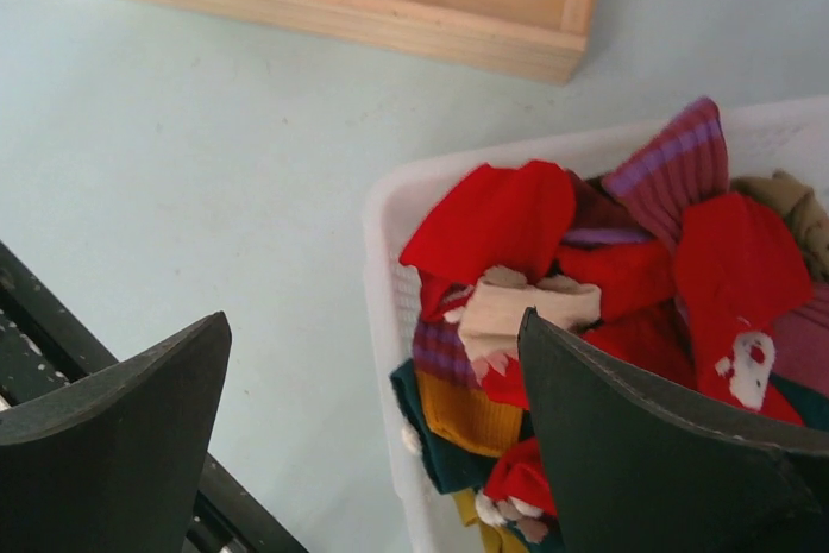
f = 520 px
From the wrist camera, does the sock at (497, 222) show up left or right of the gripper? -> Right, judging by the image.
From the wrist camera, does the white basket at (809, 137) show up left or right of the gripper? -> Right, judging by the image.
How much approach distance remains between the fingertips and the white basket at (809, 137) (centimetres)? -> About 19.8 centimetres, forward only.
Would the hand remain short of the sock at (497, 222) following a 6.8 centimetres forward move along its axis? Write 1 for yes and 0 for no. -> 1
